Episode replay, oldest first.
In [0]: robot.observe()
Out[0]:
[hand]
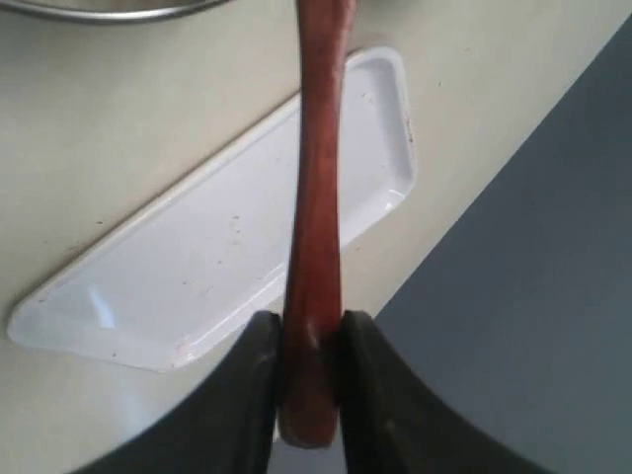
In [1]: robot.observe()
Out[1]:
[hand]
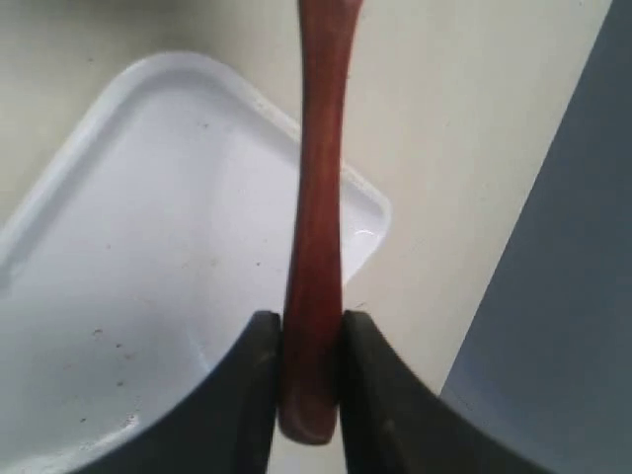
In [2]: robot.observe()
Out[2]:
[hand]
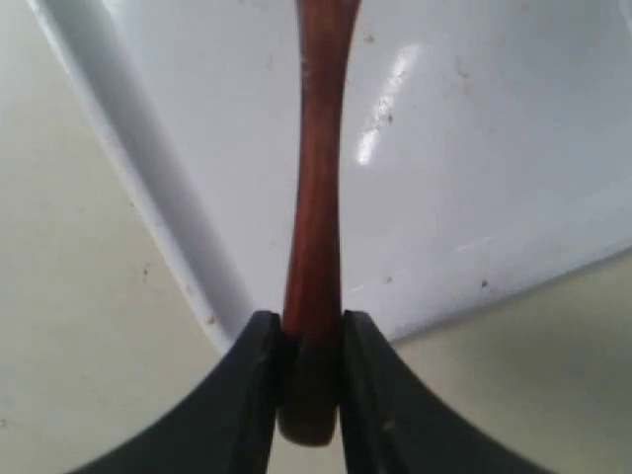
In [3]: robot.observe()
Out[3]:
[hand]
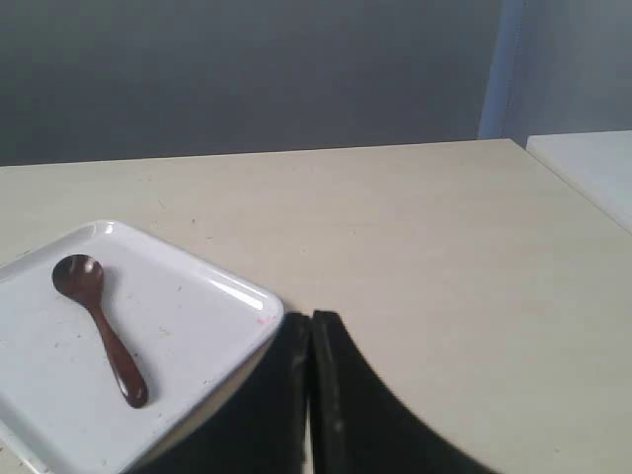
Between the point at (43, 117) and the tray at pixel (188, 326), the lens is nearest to the tray at pixel (188, 326).
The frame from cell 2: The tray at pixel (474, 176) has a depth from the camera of 17.6 centimetres.
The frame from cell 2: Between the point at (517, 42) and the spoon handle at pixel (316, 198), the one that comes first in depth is the spoon handle at pixel (316, 198).
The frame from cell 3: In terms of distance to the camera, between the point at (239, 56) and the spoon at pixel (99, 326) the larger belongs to the point at (239, 56).
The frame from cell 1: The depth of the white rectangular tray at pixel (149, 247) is 21.6 centimetres.
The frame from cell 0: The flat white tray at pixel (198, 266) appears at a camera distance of 32.4 centimetres.
